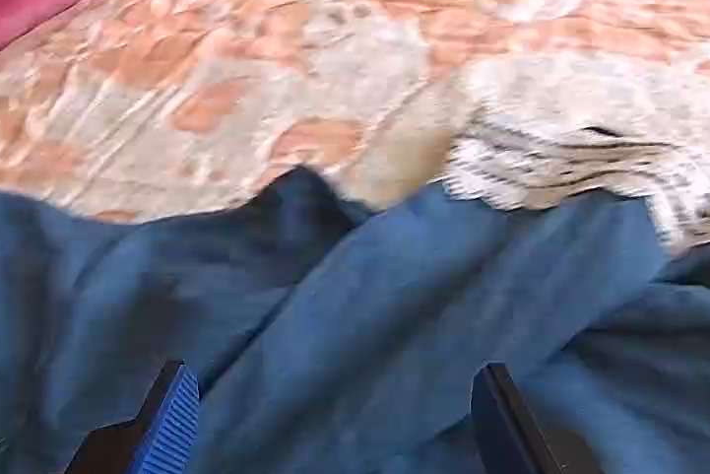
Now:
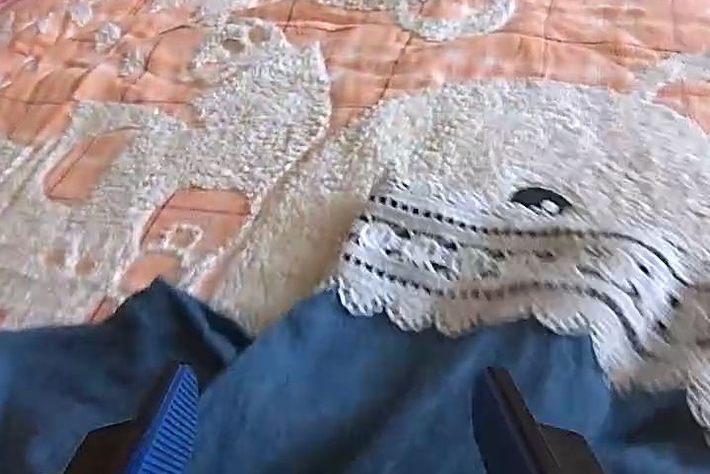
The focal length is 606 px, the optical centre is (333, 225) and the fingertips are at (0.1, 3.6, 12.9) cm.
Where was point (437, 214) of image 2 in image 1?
[524, 133]
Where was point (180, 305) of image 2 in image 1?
[321, 185]
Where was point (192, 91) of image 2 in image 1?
[304, 51]
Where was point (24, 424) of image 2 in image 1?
[163, 285]
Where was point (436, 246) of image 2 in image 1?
[524, 156]
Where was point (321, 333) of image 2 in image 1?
[435, 209]
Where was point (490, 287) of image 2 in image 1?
[568, 179]
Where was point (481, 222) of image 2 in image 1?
[559, 140]
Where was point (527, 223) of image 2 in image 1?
[596, 141]
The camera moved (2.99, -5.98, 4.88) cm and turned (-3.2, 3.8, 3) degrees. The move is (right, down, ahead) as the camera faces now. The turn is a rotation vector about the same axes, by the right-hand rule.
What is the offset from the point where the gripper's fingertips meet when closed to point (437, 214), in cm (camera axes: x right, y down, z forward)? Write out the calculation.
Match in image 1: (524, 133)
Lens distortion: small
Corrected for the turn = (524, 133) rotated by (3.2, -3.8, -3) degrees = (477, 91)
Shift in y = 91 - 214 = -123 px
Pixels from centre = 91 - 225 = -134 px
Depth = (focal length * move down - pixels from centre * move ahead) / shift = (606 * (-5.98) - (-134) * 4.88) / (-123) = (-3623.88 - (-653.92)) / (-123) = -2969.96 / (-123) = 24.1 cm
Right of the camera = (x - centre x) * depth / focal length = (437 - 333) * 24.1 / 606 = 4.1 cm
Down from the camera = (y - centre y) * depth / focal length = (214 - 225) * 24.1 / 606 = -0.4 cm
Offset = (right, down, depth) - fingertips = (4.1, -0.4, 24.1) - (0.1, 3.6, 12.9) = (4.0, -4.0, 11.2) cm
Between the fingers? no
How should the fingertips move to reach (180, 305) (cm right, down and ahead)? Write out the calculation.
Match in image 1: (321, 185)
Lens distortion: small
Corrected for the turn = (321, 185) rotated by (3.2, -3.8, -3) degrees = (278, 152)
Shift in y = 152 - 305 = -153 px
Pixels from centre = 152 - 225 = -73 px
Depth = (focal length * move down - pixels from centre * move ahead) / shift = (606 * (-5.98) - (-73) * 4.88) / (-153) = (-3623.88 - (-356.24)) / (-153) = -3267.64 / (-153) = 21.4 cm
Right of the camera: about -5.5 cm
Down from the camera: about 2.9 cm
Offset = (right, down, depth) - fingertips = (-5.5, 2.9, 21.4) - (0.1, 3.6, 12.9) = (-5.6, -0.7, 8.5) cm
Between the fingers? no
